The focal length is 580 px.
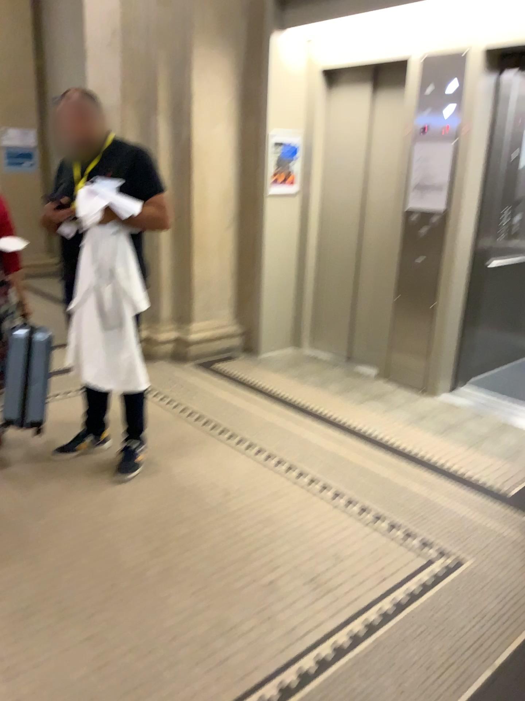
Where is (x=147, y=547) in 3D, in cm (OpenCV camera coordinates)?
(-47, 81, 237)

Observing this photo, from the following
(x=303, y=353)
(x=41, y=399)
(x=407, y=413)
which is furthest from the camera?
(x=303, y=353)

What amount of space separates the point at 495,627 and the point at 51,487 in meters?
1.98

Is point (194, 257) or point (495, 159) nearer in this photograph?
point (495, 159)

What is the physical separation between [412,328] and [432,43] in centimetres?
181

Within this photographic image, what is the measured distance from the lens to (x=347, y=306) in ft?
15.4

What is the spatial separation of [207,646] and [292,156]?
358 cm

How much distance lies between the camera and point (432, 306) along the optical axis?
391 cm

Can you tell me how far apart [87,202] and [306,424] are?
1.86 meters

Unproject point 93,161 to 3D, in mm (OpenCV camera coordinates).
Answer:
(-758, -829, 2592)

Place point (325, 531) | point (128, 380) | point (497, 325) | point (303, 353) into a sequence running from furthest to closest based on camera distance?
point (303, 353) > point (497, 325) > point (128, 380) > point (325, 531)

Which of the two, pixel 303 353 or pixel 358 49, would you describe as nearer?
pixel 358 49

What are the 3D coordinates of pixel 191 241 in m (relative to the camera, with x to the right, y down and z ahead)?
(-0.55, -0.82, 4.45)

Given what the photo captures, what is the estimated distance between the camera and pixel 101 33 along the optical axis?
4215mm

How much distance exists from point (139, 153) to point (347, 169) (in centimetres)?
224

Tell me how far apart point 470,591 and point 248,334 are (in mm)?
3032

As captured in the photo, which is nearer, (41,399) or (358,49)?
(41,399)

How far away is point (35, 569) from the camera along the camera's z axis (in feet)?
7.27

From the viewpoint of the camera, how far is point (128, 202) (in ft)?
8.40

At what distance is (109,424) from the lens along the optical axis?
11.3 ft

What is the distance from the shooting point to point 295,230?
4.69m

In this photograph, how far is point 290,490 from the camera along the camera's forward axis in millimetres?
2840

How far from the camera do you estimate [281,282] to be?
188 inches
